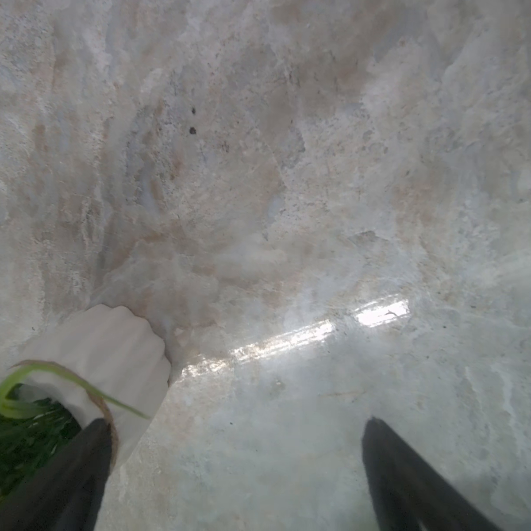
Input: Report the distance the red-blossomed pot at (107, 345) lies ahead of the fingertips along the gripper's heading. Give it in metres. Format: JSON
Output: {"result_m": 0.096}
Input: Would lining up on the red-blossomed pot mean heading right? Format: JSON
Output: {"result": false}
